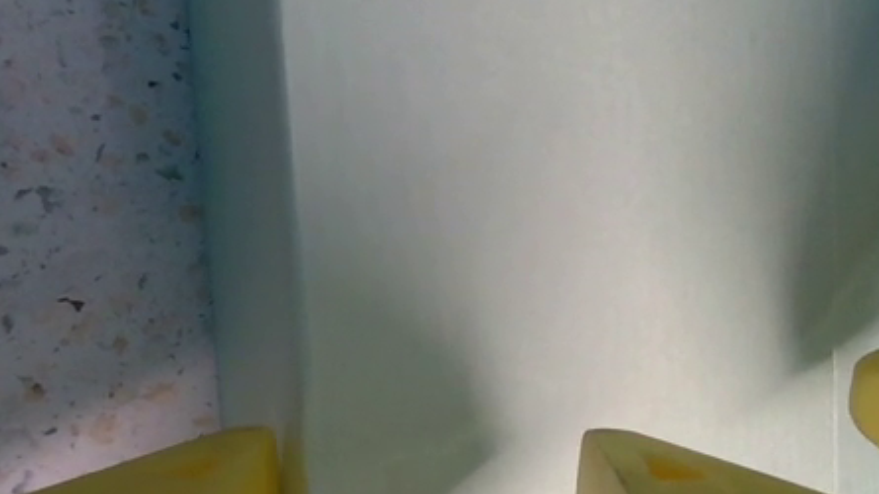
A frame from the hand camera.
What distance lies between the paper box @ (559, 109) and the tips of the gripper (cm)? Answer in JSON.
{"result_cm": 4.8}

